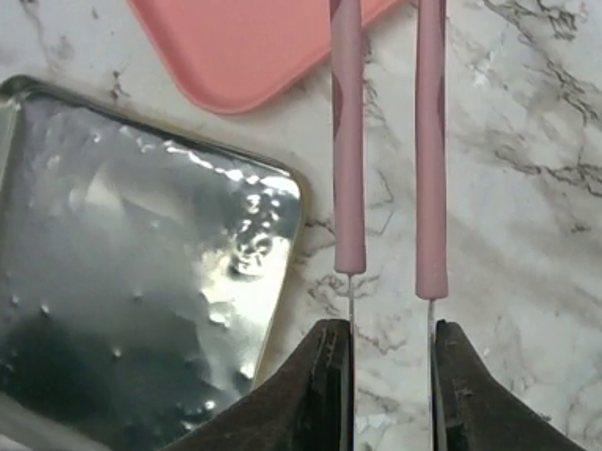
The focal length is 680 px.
The straight-line distance between the surface at <46, 91> and the surface at <381, 77> is 18.2cm.
Taking the surface at <494, 225> as the reference, the surface at <68, 19> is farther away by 8.9cm.
With the surface at <381, 77> set to zero depth, the surface at <46, 91> sits at 7.6cm.
Of the two, the surface at <389, 423> and the surface at <95, 412>, the farther is the surface at <95, 412>.
The image puts the surface at <198, 269> at a depth of 34.6cm.
